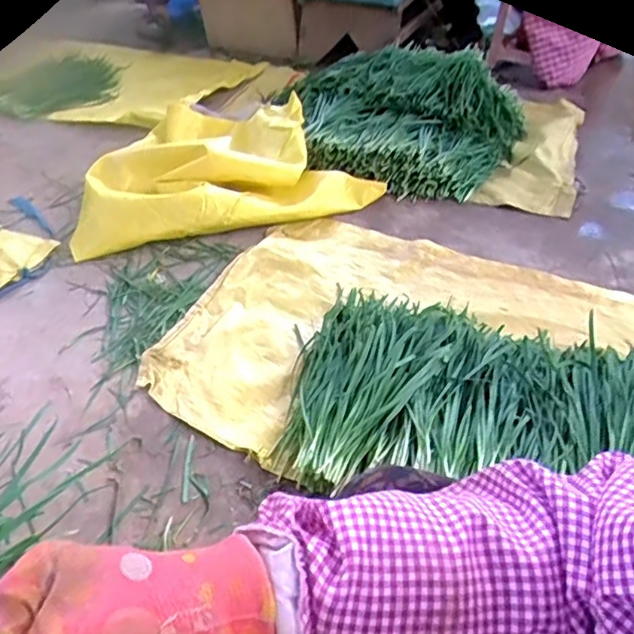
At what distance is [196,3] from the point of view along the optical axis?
1907mm

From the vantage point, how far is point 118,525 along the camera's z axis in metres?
0.77

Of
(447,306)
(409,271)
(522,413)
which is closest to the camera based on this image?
(522,413)

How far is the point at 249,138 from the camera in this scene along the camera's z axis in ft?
4.47

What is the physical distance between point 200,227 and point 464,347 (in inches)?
23.39

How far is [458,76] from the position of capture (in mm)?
1349

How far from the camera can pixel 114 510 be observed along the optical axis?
792 millimetres

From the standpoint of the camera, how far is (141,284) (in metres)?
1.11

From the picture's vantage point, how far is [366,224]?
4.099ft

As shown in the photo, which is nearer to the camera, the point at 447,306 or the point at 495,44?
the point at 447,306

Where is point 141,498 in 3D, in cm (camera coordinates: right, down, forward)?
(-24.3, 25.1, 80.6)

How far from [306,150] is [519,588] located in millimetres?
1127

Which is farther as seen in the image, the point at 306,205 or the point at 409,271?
the point at 306,205

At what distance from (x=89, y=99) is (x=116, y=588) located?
1790 millimetres

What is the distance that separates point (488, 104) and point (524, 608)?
1259 millimetres

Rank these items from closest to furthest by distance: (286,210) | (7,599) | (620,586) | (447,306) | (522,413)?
(7,599)
(620,586)
(522,413)
(447,306)
(286,210)

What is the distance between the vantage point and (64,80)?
5.833 feet

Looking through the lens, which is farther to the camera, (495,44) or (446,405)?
(495,44)

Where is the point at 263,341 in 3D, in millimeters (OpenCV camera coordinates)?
(-92, 42, 995)

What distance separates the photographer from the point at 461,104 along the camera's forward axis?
132.9 centimetres

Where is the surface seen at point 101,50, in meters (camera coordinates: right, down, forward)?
(-0.692, -0.854, 1.868)

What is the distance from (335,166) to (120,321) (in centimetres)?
59.3

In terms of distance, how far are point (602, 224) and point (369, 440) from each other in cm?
78.3
